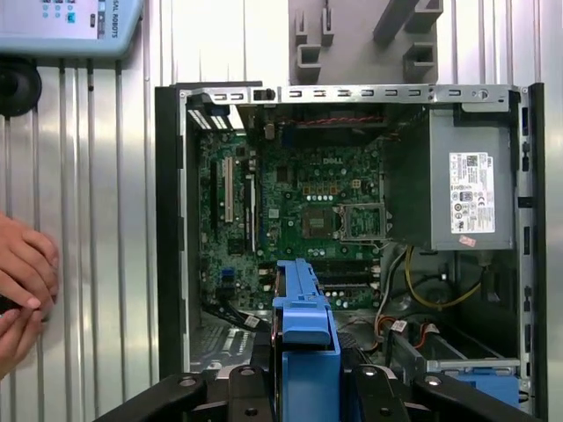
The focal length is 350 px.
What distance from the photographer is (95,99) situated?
0.492 meters

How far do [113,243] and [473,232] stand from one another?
1.478 ft

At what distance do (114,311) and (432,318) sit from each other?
43.7 cm

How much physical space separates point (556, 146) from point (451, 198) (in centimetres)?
29.3

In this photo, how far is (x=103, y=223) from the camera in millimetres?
492

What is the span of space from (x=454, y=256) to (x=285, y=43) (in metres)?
0.383

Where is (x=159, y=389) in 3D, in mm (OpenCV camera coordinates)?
(-36, 52, 103)

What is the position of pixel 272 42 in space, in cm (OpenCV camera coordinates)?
(-1.0, -24.5, 49.4)

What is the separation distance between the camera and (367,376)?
110 mm

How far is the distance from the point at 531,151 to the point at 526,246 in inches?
3.51

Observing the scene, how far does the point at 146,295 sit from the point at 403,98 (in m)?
0.412

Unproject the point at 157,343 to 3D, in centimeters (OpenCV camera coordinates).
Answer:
(-17.3, 18.2, 49.2)

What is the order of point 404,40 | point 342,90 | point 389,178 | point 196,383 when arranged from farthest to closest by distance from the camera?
point 404,40, point 389,178, point 342,90, point 196,383

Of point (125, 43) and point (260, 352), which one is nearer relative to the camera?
point (260, 352)

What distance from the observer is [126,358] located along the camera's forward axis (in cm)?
49.3

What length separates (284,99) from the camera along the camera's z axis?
12.49 inches

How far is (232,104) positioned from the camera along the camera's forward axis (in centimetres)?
31.6

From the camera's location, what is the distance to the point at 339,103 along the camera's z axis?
319 mm

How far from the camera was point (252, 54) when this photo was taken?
1.621 feet

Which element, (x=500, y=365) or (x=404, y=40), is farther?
(x=404, y=40)

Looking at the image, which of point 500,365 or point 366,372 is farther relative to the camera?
point 500,365

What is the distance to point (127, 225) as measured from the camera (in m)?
0.492

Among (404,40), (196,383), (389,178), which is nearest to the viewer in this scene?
(196,383)
